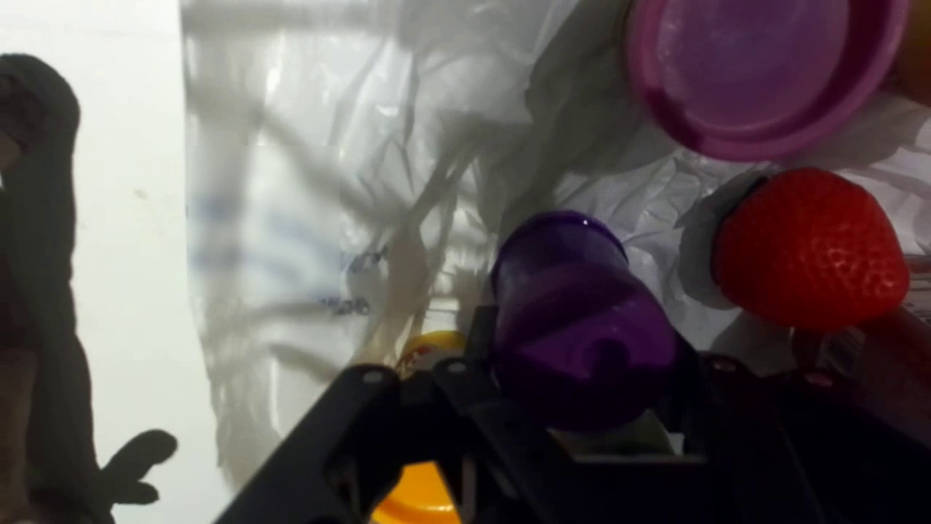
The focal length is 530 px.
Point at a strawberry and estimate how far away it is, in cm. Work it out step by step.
Position in the image: (811, 250)
Edge pixels: (774, 174), (831, 330)
Apparent size = sqrt((831 - 774)^2 + (330 - 174)^2) = 166 px
Actual size: about 4.5 cm
Depth = focal length * actual size / apparent size = 530 * 4.5 / 166 = 14.4 cm
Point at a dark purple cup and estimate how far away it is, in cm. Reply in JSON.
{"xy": [582, 314], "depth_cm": 12.8}
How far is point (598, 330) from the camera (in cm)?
12.8
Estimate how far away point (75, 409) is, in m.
0.230
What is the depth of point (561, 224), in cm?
16.8
